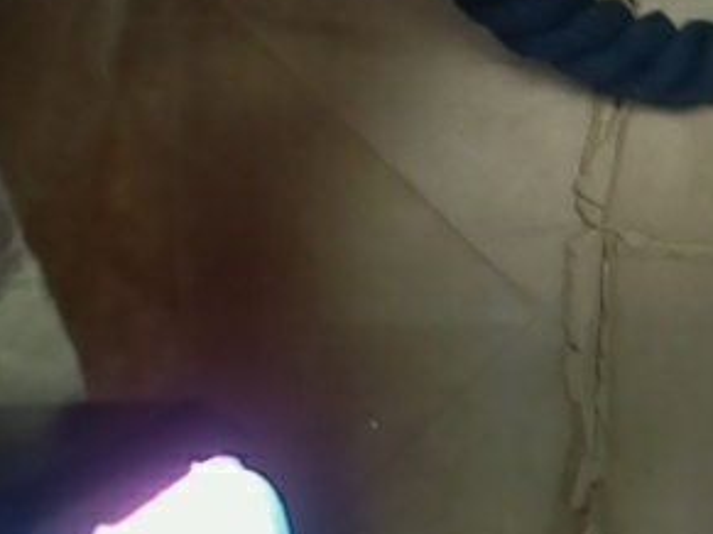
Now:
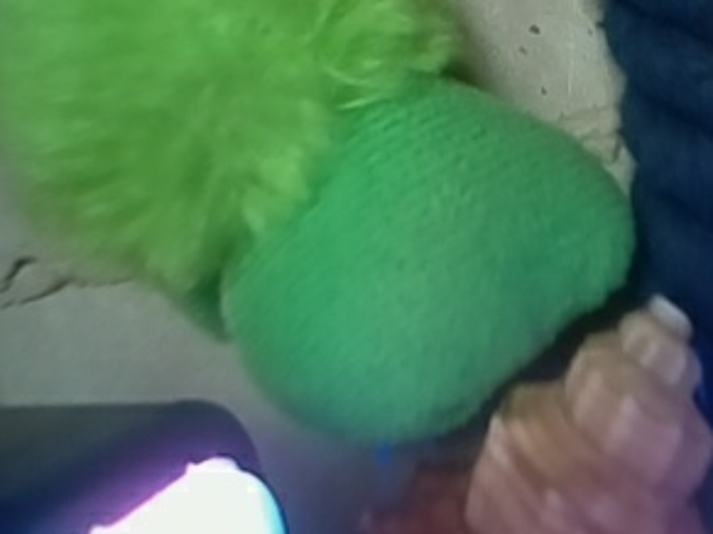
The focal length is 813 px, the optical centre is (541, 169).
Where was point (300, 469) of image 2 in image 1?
out of view
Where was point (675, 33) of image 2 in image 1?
out of view
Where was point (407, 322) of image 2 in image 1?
out of view
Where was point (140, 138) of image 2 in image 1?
out of view
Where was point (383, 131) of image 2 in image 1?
out of view
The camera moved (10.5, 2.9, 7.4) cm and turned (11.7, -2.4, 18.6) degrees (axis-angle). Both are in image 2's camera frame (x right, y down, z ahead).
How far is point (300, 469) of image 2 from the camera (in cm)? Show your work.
In image 1: out of view, so can't triangulate
Estimated depth: about 9.0 cm
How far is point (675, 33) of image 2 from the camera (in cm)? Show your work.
In image 1: out of view, so can't triangulate
Estimated depth: about 8.8 cm
